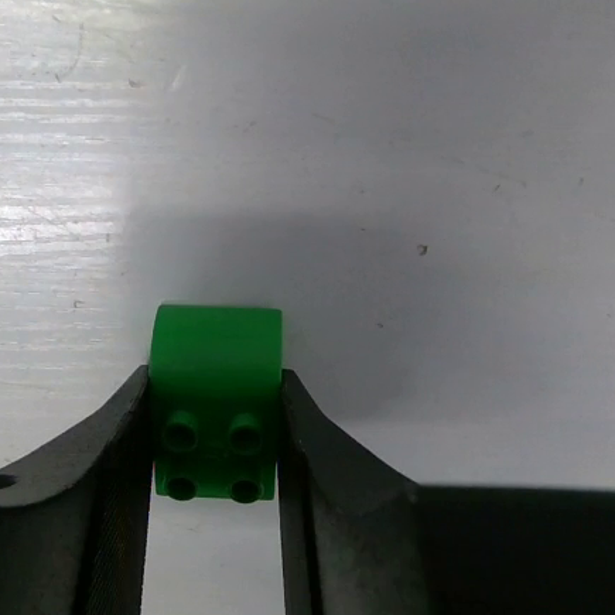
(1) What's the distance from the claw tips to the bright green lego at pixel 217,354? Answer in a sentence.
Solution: The distance from the fingertips to the bright green lego at pixel 217,354 is 2.3 cm.
